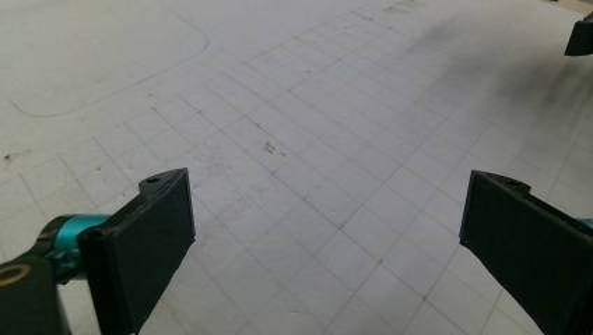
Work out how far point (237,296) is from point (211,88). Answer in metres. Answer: Around 0.146 m, point to point.
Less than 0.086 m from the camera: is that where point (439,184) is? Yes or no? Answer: no
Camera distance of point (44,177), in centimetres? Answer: It's roughly 16.3 cm from the lens.
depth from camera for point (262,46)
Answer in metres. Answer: Roughly 0.254 m.
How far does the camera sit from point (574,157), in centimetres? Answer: Looks like 19.4 cm.
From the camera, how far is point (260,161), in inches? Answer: Estimated at 7.0 in.
